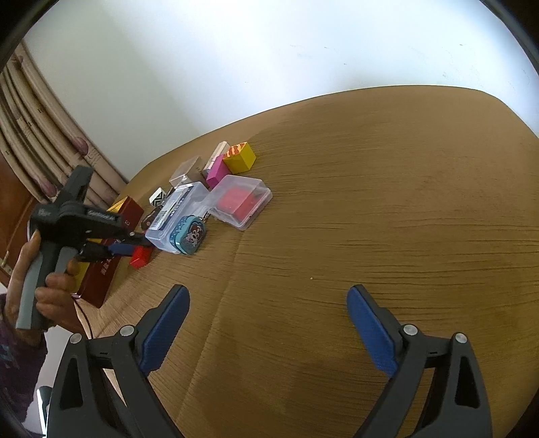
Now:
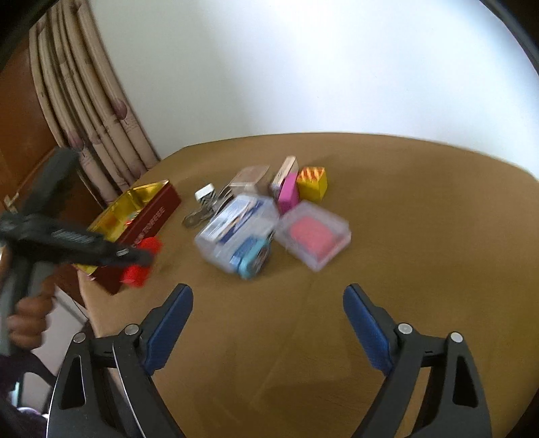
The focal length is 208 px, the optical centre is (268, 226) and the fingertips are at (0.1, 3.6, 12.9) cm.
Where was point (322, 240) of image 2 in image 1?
[244, 202]
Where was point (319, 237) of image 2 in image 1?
[241, 200]
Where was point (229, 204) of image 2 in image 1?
[170, 197]
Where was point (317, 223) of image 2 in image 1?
[240, 189]
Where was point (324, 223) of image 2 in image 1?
[245, 187]
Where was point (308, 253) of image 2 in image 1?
[232, 217]
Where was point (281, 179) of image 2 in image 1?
[212, 162]
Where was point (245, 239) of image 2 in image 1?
[179, 219]
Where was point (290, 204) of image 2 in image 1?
[216, 180]
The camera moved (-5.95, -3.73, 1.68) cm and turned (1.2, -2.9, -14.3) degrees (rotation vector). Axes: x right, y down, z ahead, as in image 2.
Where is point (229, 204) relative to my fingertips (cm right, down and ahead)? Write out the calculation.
Match in image 1: (170, 197)
Lens distortion: too large to triangulate
Depth ≈ 24.3 cm
Right of the camera = (x - centre x) * depth / focal length = (229 - 268) * 24.3 / 208 = -4.6 cm
Down from the camera = (y - centre y) * depth / focal length = (204 - 226) * 24.3 / 208 = -2.6 cm
From the fingertips = (right, down, depth) - fingertips = (-4.6, -2.6, 24.3) - (0.1, 3.6, 12.9) = (-4.7, -6.2, 11.4) cm
Would closing now pinch that exact spot? no
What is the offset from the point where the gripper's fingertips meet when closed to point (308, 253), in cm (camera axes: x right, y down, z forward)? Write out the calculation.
Match in image 1: (232, 217)
Lens distortion: small
With the camera's turn undone = (232, 217) rotated by (-1.2, 2.9, 14.3) degrees = (245, 214)
Shift in x = 245 - 308 = -63 px
Pixels from centre = 245 - 268 = -23 px
Depth = (focal length * move right - pixels from centre * move ahead) / shift = (208 * (-5.95) - (-23) * 1.68) / (-63) = (-1237.6 - (-38.64)) / (-63) = -1198.96 / (-63) = 19.0 cm
Right of the camera = (x - centre x) * depth / focal length = (308 - 268) * 19.0 / 208 = 3.7 cm
Down from the camera = (y - centre y) * depth / focal length = (253 - 226) * 19.0 / 208 = 2.5 cm
From the fingertips = (right, down, depth) - fingertips = (3.7, 2.5, 19.0) - (0.1, 3.6, 12.9) = (3.6, -1.1, 6.1) cm
Would closing now pinch that exact spot? no
